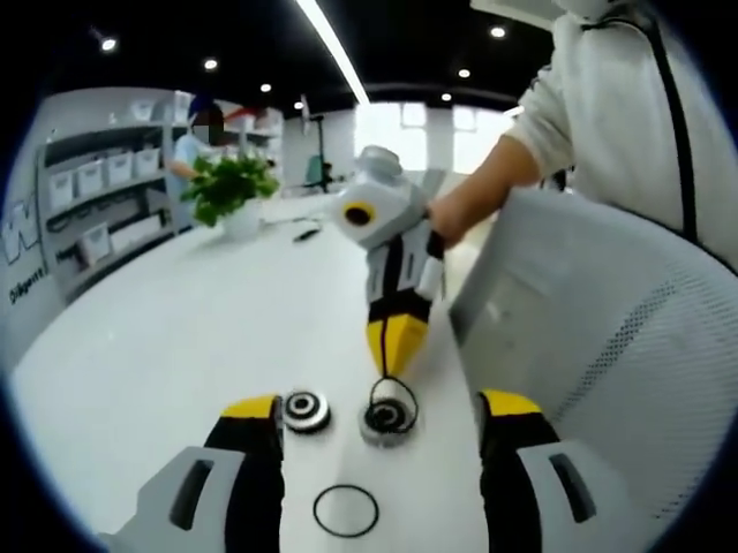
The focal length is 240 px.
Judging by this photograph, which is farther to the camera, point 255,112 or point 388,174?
point 255,112

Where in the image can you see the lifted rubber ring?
(411,401)

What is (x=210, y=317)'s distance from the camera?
1.044 feet

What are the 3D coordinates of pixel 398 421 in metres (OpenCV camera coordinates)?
(0.016, 0.103, 0.161)

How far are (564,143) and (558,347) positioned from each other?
0.287m

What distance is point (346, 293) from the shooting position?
1.246ft

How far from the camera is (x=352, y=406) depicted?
19.6 centimetres

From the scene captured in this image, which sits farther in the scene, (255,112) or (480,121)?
(480,121)

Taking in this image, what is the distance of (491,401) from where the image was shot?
0.296ft

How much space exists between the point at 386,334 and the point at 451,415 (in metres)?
0.093

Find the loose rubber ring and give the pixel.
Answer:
(315, 512)

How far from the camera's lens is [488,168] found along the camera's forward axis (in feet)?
0.892

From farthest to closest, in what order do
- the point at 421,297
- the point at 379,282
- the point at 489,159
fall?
1. the point at 489,159
2. the point at 379,282
3. the point at 421,297

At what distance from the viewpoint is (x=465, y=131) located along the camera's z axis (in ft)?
13.929

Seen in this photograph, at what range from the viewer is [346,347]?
26.7cm

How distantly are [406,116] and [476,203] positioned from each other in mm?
5225

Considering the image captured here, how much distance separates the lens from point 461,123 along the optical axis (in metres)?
4.188

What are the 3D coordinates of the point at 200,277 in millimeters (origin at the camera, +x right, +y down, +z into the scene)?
(-404, -11, 459)

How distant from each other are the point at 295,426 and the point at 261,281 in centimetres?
33.1
